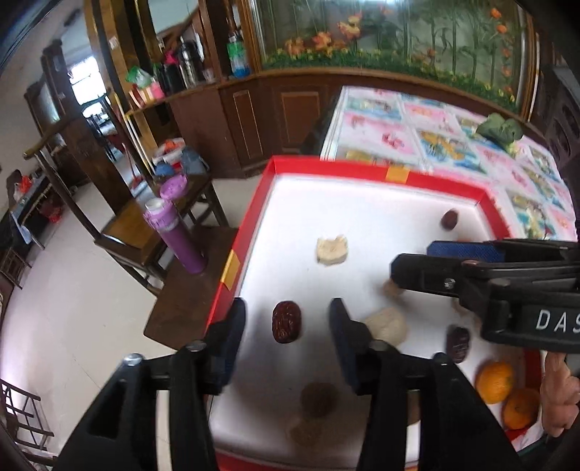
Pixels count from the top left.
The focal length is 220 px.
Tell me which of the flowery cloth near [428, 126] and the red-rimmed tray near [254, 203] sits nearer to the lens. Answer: The red-rimmed tray is closer to the camera.
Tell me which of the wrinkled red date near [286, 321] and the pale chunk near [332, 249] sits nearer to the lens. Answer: The wrinkled red date is closer to the camera.
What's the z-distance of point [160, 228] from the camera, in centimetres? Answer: I'd estimate 39.2 centimetres.
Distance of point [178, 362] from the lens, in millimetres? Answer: I'd say 67 millimetres.
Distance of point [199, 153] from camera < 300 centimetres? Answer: yes
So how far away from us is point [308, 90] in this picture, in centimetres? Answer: It's about 107.3 centimetres away.
